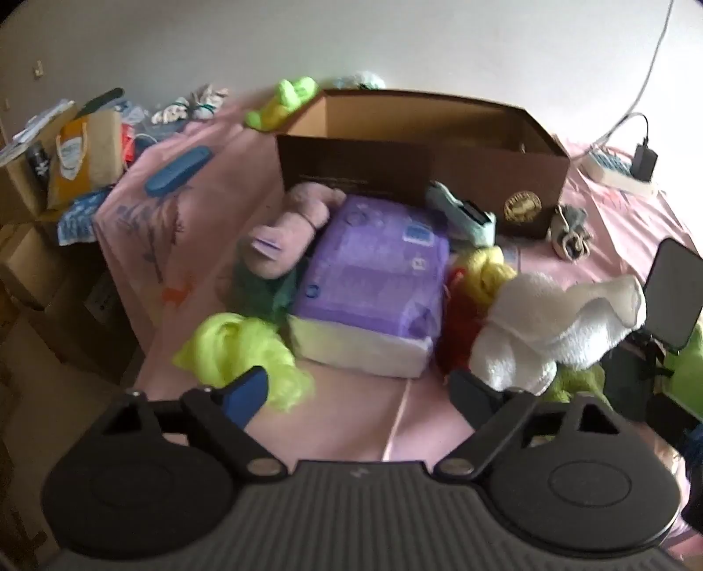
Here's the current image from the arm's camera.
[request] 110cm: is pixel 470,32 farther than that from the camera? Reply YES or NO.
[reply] NO
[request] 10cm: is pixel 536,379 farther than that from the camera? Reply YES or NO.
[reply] YES
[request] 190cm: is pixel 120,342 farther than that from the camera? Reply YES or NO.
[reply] NO
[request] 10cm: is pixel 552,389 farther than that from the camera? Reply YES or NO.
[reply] YES
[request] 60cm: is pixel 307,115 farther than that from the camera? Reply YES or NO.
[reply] NO
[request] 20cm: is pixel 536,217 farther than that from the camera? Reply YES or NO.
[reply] YES
